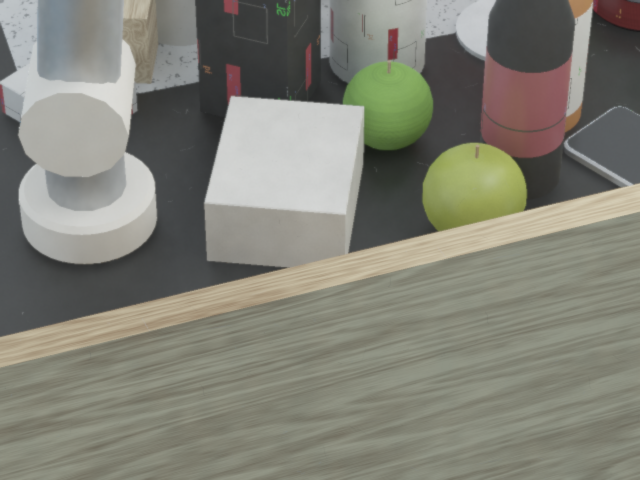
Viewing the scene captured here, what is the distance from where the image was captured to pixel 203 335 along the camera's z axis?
102.2 centimetres

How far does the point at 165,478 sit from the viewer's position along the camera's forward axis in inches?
42.51

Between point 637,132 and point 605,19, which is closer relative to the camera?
point 637,132

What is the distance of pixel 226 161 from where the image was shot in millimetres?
1452

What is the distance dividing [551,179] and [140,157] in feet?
0.993

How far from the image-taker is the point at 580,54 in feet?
4.995

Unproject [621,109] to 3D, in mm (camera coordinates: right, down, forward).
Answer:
(227, -98, 1571)

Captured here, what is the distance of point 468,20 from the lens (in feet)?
5.455

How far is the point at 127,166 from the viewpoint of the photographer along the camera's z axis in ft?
4.851

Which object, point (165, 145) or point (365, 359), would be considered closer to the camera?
point (365, 359)

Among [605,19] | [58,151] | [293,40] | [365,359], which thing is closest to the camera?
[365,359]

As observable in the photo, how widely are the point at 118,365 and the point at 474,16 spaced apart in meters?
0.729

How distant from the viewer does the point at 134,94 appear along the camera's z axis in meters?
1.569

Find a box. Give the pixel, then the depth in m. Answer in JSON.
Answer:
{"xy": [284, 182], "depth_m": 1.436}

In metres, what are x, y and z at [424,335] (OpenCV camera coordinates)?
(0.054, 0.049, 1.078)

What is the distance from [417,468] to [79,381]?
22.4 centimetres

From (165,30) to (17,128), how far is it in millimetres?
150

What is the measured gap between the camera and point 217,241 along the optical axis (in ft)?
4.732
